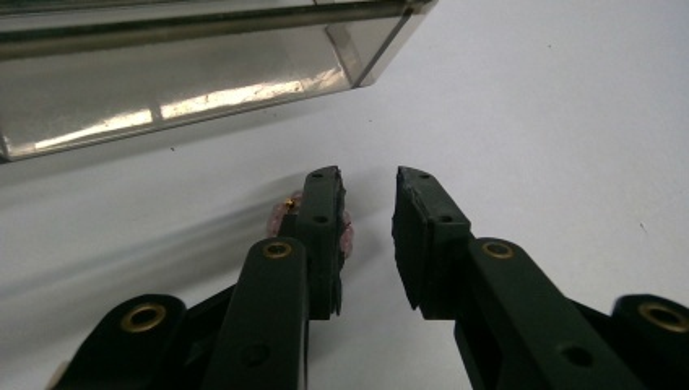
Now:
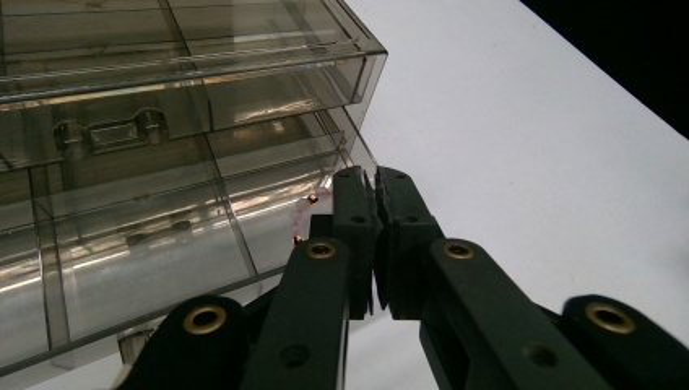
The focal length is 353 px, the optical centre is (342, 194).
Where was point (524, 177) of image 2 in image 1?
[566, 42]
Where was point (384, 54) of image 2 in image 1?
out of view
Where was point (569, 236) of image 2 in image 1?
[621, 132]
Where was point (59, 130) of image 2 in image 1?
out of view
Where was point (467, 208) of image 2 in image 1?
[484, 72]
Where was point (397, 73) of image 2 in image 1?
out of view
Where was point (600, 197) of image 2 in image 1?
[661, 85]
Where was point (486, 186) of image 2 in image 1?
[514, 44]
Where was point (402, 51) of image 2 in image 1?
out of view
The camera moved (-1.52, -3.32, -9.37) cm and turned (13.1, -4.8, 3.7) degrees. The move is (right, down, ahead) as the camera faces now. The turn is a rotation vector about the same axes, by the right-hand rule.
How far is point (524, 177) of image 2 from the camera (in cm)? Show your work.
Same point in image 1: (566, 42)
Lens distortion: small
Without the rotation = (566, 42) rotated by (-13.1, 4.8, -3.7) degrees = (583, 110)
Disparity in y = 110 - 177 = -67 px
Pixels from centre = 110 - 194 = -84 px
Depth = (focal length * move down - pixels from centre * move ahead) / disparity = (353 * (-3.32) - (-84) * (-9.37)) / (-67) = (-1171.96 - 787.08) / (-67) = -1959.04 / (-67) = 29.2 cm
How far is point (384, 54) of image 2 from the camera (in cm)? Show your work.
Same point in image 1: out of view, so can't triangulate
Estimated depth: about 16.2 cm
